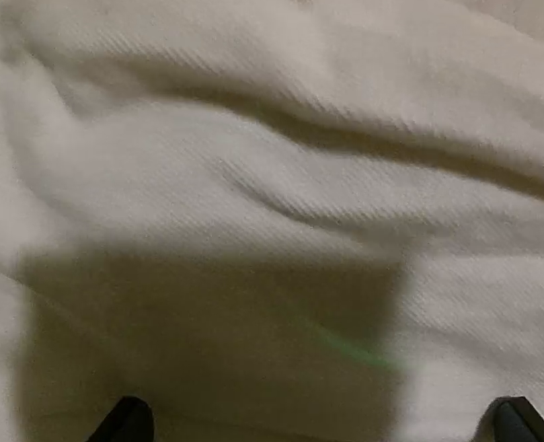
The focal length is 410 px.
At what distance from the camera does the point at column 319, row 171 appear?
about 81 millimetres

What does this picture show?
It shows a close-up of rumpled, light-coloured material with a shadow cast on it and two dark gripper tips at the bottom.

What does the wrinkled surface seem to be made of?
Woven fabric

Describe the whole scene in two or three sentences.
A pale, wrinkled cloth fills nearly the whole view, with soft folds running across it. A dark, blocky shadow falls over the lower part, with a faint green streak inside it. Two black tips, likely the gripper's fingers, poke in at the bottom edge.

